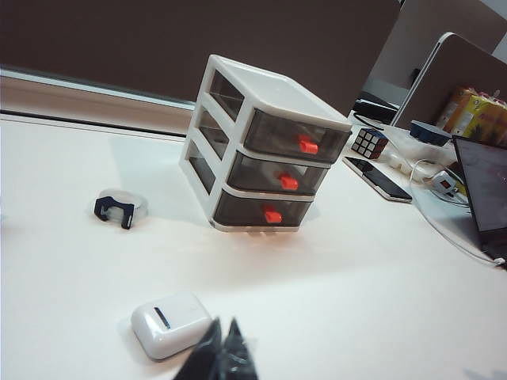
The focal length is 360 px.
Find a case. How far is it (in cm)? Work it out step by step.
Location: (170, 323)
Edge pixels: (138, 340), (204, 307)
Span in pixels = √((204 - 138)² + (340 - 307)²) = 74 px
True span ≈ 5.3 cm
Depth = focal length · true span / span in pixels = 360 · 5.3 / 74 = 25.8 cm
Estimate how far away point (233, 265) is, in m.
0.37
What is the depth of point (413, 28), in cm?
106.5
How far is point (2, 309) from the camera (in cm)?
24.5
